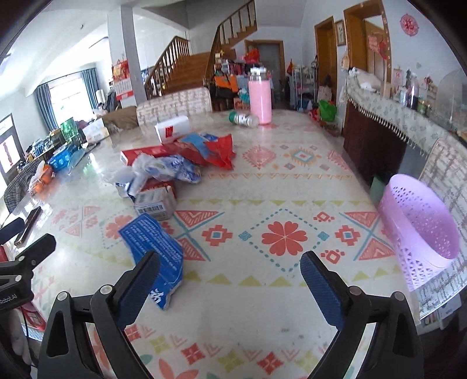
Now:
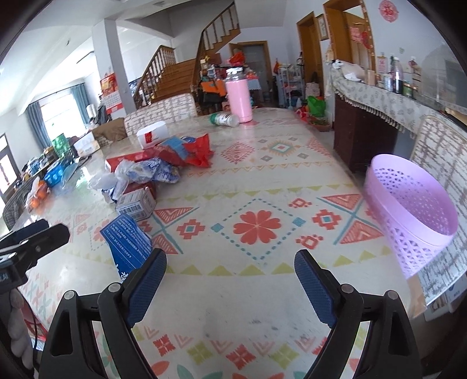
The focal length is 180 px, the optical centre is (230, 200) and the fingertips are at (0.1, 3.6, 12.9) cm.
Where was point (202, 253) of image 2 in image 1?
[231, 262]
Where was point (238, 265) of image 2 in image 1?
[267, 276]
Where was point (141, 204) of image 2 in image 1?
[163, 205]
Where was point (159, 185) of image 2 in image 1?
[179, 183]
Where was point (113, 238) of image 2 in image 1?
[135, 241]
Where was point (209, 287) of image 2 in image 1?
[239, 297]
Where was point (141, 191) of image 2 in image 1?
[163, 190]
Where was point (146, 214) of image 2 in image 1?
[167, 214]
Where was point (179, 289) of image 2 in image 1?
[208, 298]
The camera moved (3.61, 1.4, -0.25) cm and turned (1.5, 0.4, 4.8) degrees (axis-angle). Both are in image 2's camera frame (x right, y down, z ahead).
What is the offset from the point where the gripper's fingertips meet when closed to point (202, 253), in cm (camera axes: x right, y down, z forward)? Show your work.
Match in image 1: (231, 262)
Lens distortion: small
Without the rotation = (231, 262) rotated by (-1.5, -0.4, -4.8) degrees = (235, 267)
Shift in x = 235 - 202 = 33 px
Pixels from centre = 235 - 230 = 5 px
Depth = (focal length * move right - pixels from centre * move ahead) / shift = (180 * 3.61 - 5 * (-0.25)) / 33 = (649.8 - (-1.25)) / 33 = 651.05 / 33 = 19.7 cm
Right of the camera: about -3.2 cm
Down from the camera: about 6.0 cm
From the fingertips = (right, down, depth) - fingertips = (-3.2, 6.0, 19.7) - (0.1, 3.6, 12.9) = (-3.3, 2.4, 6.8) cm
Would the fingertips close on that exact spot? no
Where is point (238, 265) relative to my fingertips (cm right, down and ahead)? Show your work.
Match in image 1: (267, 276)
Lens distortion: too large to triangulate
Depth by eye: about 17.0 cm
Right of the camera: about 0.8 cm
Down from the camera: about 6.4 cm
From the fingertips = (right, down, depth) - fingertips = (0.8, 6.4, 17.0) - (0.1, 3.6, 12.9) = (0.7, 2.8, 4.1) cm
Would the fingertips close on that exact spot? no
